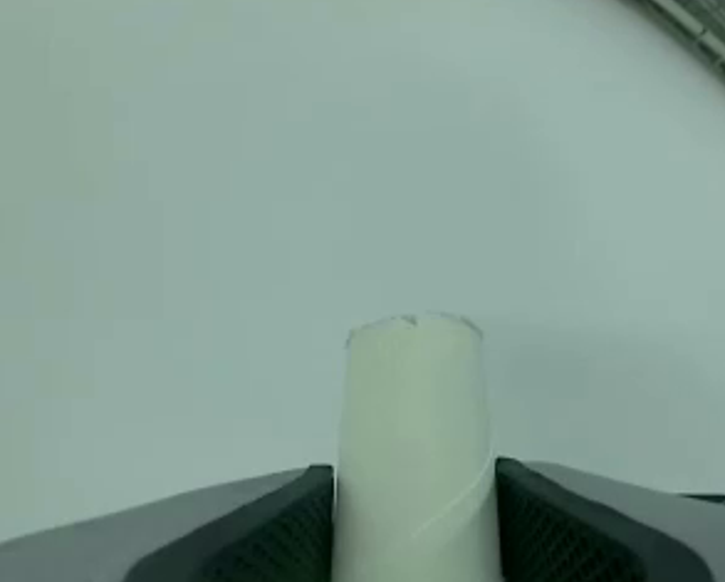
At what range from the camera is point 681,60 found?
910mm

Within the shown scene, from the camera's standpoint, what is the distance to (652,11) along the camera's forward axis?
0.940m

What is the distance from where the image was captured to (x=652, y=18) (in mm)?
946

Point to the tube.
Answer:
[419,513]

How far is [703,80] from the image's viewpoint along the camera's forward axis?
0.938m
